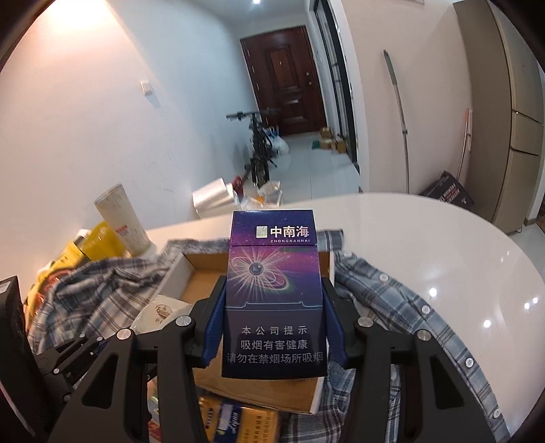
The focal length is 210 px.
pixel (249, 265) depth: 109 mm
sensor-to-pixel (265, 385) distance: 173 mm
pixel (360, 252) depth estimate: 303 mm
